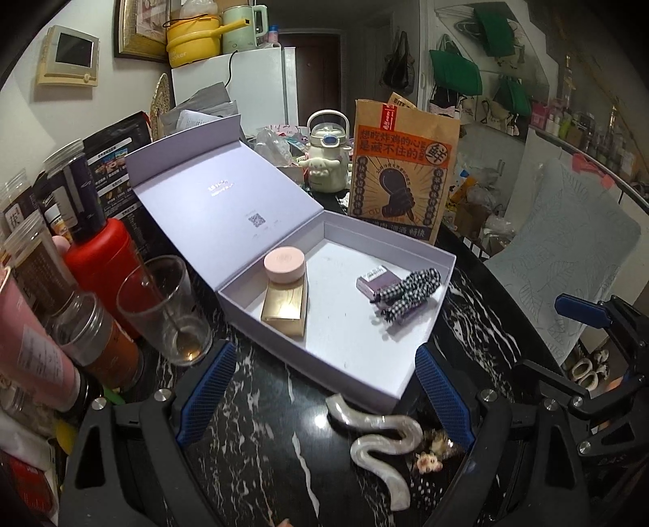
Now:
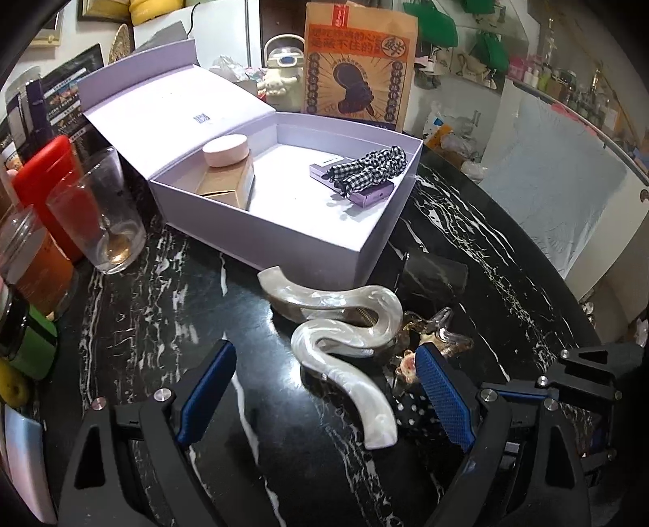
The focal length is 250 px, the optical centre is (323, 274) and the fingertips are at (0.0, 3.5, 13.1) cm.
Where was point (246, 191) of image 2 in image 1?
[304, 308]
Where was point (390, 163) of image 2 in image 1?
[427, 287]
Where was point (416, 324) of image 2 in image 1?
[430, 434]
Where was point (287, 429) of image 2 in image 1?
[338, 496]
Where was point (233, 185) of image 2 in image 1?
[295, 313]
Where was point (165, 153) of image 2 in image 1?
[225, 257]
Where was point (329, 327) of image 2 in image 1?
[375, 442]
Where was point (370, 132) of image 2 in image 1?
[410, 244]
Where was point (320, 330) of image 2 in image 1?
[369, 444]
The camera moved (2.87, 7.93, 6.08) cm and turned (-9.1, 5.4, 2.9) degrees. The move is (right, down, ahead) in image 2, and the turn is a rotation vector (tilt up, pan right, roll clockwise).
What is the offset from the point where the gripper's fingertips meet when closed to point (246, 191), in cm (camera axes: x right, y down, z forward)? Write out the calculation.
Match in image 1: (304, 308)
Lens distortion: too large to triangulate
Estimated depth ≈ 23.6 cm
Right of the camera ≈ -7.9 cm
Down from the camera ≈ -8.5 cm
Offset = (right, down, depth) - fingertips = (-7.9, -8.5, 23.6) - (0.0, 3.5, 13.1) = (-7.9, -12.0, 10.5) cm
Would closing now pinch that exact spot? no
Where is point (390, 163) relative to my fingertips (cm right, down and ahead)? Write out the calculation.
Match in image 1: (427, 287)
Lens distortion: too large to triangulate
Estimated depth ≈ 23.3 cm
Right of the camera ≈ 6.9 cm
Down from the camera ≈ -11.4 cm
Offset = (right, down, depth) - fingertips = (6.9, -11.4, 23.3) - (0.0, 3.5, 13.1) = (6.9, -14.9, 10.2) cm
Would closing now pinch that exact spot? no
